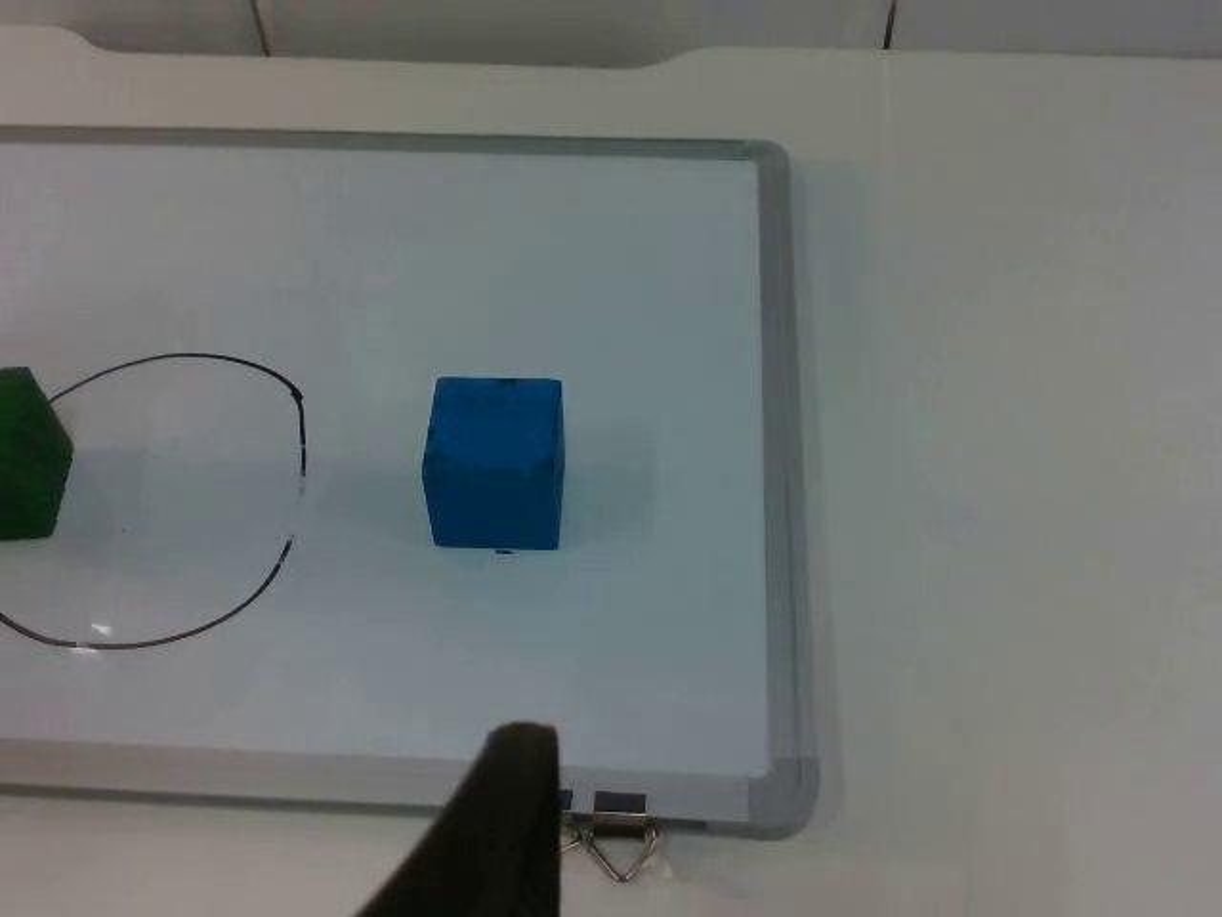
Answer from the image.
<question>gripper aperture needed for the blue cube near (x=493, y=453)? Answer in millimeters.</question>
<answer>52 millimetres or so.</answer>
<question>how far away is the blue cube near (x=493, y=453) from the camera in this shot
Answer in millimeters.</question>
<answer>Close to 428 millimetres.</answer>
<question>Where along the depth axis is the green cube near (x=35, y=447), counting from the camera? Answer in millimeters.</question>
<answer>Around 457 millimetres.</answer>
